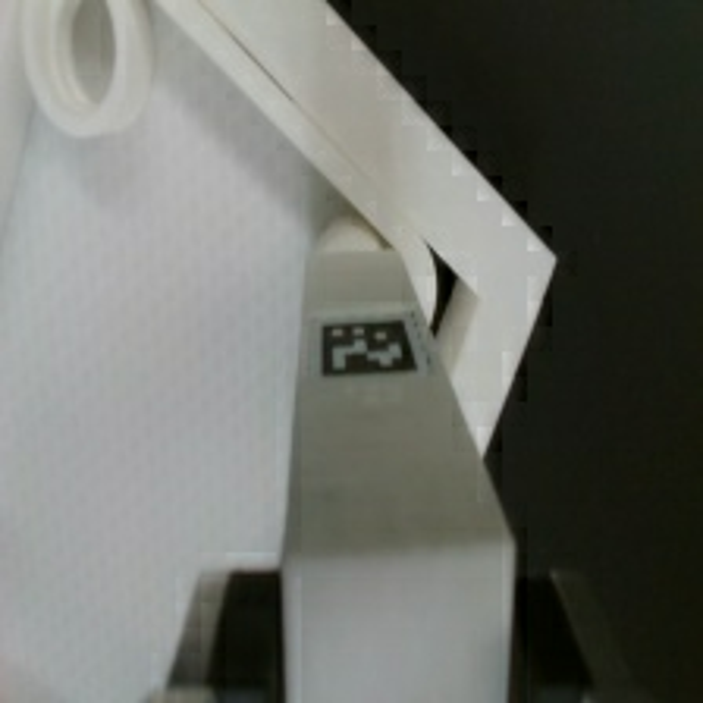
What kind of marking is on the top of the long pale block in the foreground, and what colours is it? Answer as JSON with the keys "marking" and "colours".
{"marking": "square code-like marker", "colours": ["black", "white"]}
Compare point (252, 83) with the tabletop located at (158, 378): which one is closer to the camera?
Point (252, 83).
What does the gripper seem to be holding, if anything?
A long pale block-shaped part
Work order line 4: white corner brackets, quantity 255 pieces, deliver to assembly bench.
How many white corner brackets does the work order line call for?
The work order line calls for 255 pieces.
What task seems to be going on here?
A gripper seems to be handling pale parts, perhaps to assemble them.
